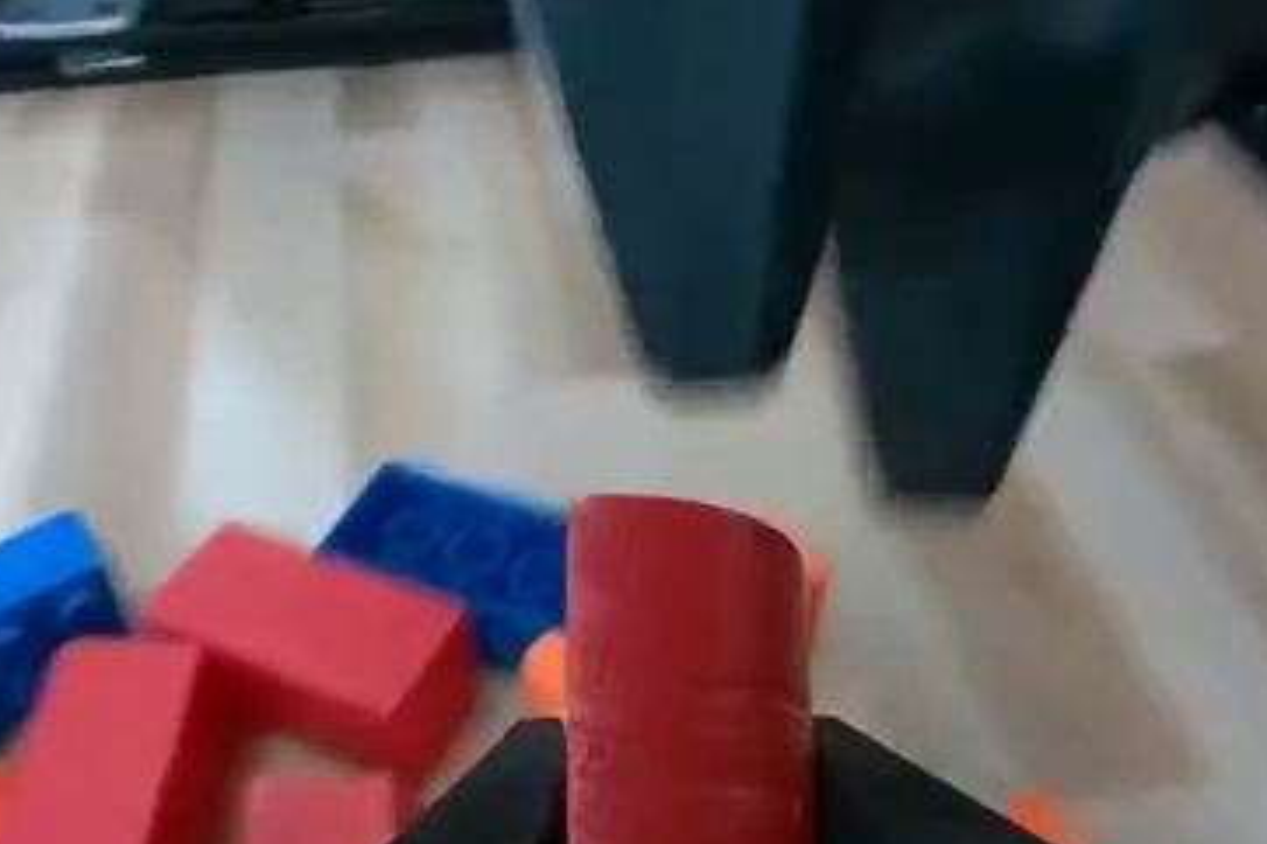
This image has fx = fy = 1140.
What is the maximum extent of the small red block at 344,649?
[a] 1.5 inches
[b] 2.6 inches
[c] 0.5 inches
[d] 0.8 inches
[b] 2.6 inches
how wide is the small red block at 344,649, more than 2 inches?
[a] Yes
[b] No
[b] No
